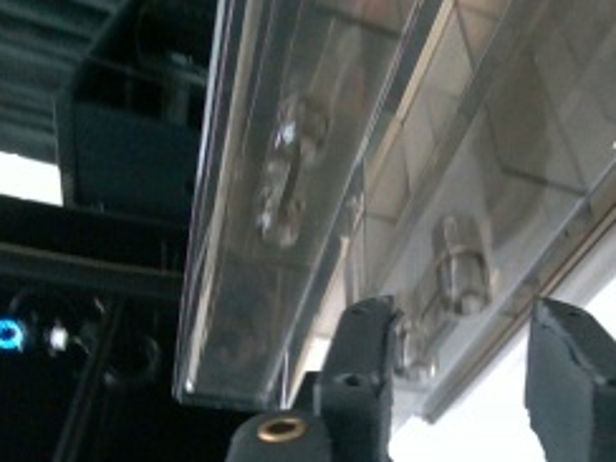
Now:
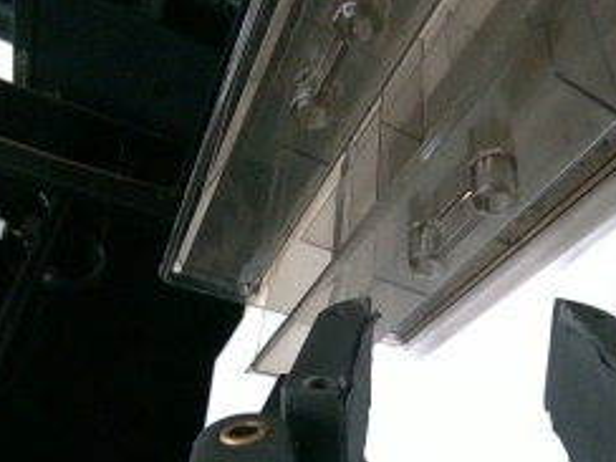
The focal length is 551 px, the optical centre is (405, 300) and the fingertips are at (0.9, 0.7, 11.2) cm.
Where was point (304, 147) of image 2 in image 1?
[284, 259]
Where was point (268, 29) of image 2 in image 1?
[224, 151]
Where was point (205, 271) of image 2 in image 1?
[218, 384]
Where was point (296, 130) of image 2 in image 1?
[272, 244]
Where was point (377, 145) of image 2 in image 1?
[363, 237]
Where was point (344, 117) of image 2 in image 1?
[319, 220]
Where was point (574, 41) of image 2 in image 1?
[523, 126]
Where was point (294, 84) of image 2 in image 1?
[259, 202]
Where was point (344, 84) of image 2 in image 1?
[309, 192]
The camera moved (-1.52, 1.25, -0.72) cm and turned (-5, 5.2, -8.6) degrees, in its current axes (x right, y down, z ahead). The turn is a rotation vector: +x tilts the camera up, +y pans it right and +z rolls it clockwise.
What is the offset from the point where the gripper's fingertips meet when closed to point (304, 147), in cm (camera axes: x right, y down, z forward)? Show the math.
In image 1: (284, 259)
Lens distortion: small
Without the rotation = (284, 259) rotated by (5, -5.2, 8.6) degrees = (240, 187)
Disparity in x = 240 - 304 = -64 px
Pixels from centre = 240 - 405 = -165 px
Depth = (focal length * move right - pixels from centre * move ahead) / disparity = (551 * (-1.52) - (-165) * (-0.72)) / (-64) = (-837.52 - 118.8) / (-64) = -956.32 / (-64) = 14.9 cm
Right of the camera = (x - centre x) * depth / focal length = (304 - 405) * 14.9 / 551 = -2.7 cm
Down from the camera = (y - centre y) * depth / focal length = (147 - 300) * 14.9 / 551 = -4.1 cm
From the fingertips = (right, down, depth) - fingertips = (-2.7, -4.1, 14.9) - (0.9, 0.7, 11.2) = (-3.6, -4.8, 3.7) cm
Between the fingers? no
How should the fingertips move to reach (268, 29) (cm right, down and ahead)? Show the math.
In image 1: (224, 151)
Lens distortion: small
Without the rotation = (224, 151) rotated by (5, -5.2, 8.6) degrees = (190, 61)
Disparity in x = 190 - 268 = -78 px
Pixels from centre = 190 - 405 = -215 px
Depth = (focal length * move right - pixels from centre * move ahead) / disparity = (551 * (-1.52) - (-215) * (-0.72)) / (-78) = (-837.52 - 154.8) / (-78) = -992.32 / (-78) = 12.7 cm
Right of the camera = (x - centre x) * depth / focal length = (268 - 405) * 12.7 / 551 = -3.2 cm
Down from the camera = (y - centre y) * depth / focal length = (29 - 300) * 12.7 / 551 = -6.2 cm
From the fingertips = (right, down, depth) - fingertips = (-3.2, -6.2, 12.7) - (0.9, 0.7, 11.2) = (-4.1, -6.9, 1.5) cm
Between the fingers? no
